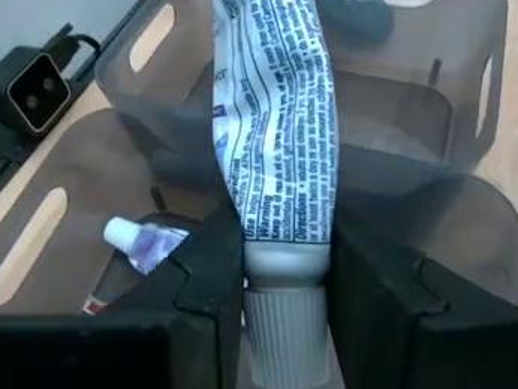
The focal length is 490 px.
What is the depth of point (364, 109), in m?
0.33
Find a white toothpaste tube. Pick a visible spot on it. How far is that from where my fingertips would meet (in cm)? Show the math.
Where the fingertips would meet: at (276, 217), depth ≈ 10.9 cm
White toothpaste tube: at (271, 118), depth ≈ 9.6 cm
Ahead = object depth − fingertip depth = 9.6 − 10.9 = -1.3 cm
Right of the fingertips ≈ -0.2 cm
Down from the fingertips ≈ -2.2 cm
Straight-line distance = √(ahead² + right² + down²) = √((-1.3)² + (-0.2)² + (-2.2)²) = 2.6 cm
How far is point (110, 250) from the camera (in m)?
0.28
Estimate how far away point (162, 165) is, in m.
0.27
